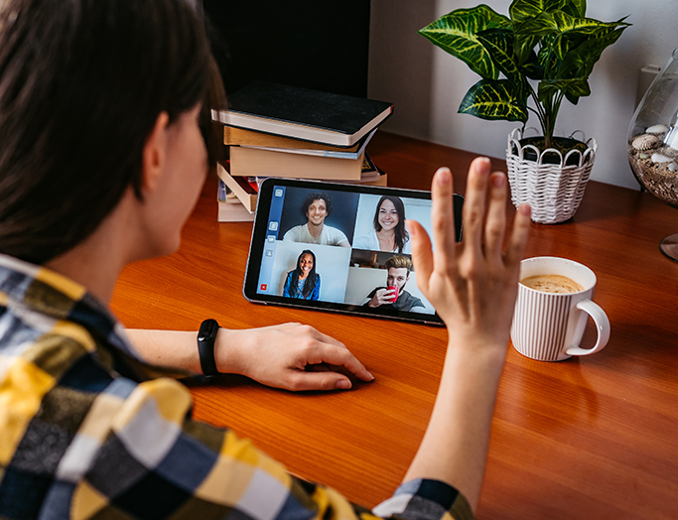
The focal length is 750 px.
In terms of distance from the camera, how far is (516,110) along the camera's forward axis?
115cm

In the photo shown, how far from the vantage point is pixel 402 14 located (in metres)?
1.46

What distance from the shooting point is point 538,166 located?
1120mm

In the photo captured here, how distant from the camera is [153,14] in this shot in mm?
518

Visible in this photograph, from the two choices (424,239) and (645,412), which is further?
(645,412)

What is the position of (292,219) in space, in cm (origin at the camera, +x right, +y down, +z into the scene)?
(-6, -5, 100)

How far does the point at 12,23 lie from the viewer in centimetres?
48

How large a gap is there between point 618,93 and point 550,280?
0.52 m

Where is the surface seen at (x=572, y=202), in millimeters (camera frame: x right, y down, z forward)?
(358, -88, 1158)

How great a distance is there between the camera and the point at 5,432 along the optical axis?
1.47ft

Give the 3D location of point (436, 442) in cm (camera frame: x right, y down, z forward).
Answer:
(8, 16, 65)

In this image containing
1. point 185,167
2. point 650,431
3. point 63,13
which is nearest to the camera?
point 63,13

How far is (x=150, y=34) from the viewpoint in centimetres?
51

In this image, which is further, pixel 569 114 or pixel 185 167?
pixel 569 114

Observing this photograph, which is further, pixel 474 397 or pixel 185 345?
pixel 185 345

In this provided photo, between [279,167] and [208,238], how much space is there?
0.16 meters

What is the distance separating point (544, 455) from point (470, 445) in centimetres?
13

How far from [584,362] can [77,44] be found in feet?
2.14

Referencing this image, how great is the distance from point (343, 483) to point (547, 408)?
24 centimetres

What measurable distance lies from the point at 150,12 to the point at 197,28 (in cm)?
6

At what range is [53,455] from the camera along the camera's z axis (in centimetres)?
44

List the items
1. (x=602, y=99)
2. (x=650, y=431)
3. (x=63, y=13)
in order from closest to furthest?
1. (x=63, y=13)
2. (x=650, y=431)
3. (x=602, y=99)

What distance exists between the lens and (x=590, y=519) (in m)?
0.66
